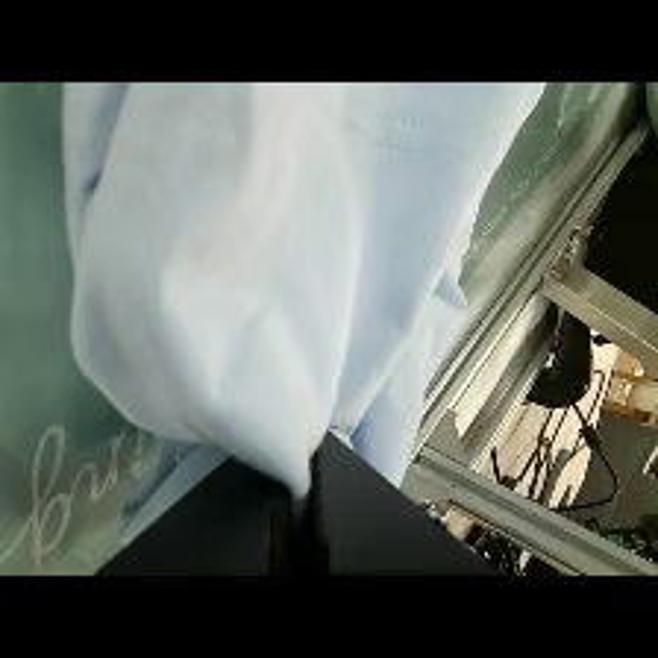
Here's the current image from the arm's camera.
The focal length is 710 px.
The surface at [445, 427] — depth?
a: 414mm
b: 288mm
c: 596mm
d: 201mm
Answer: a: 414mm
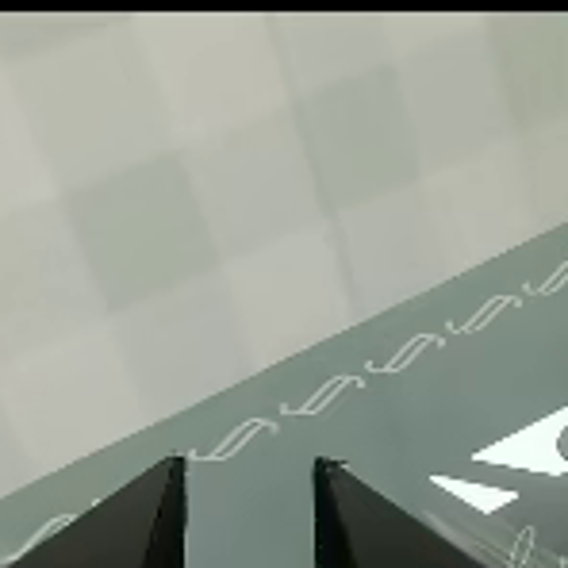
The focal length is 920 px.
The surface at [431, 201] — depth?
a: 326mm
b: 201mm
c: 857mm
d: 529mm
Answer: a: 326mm
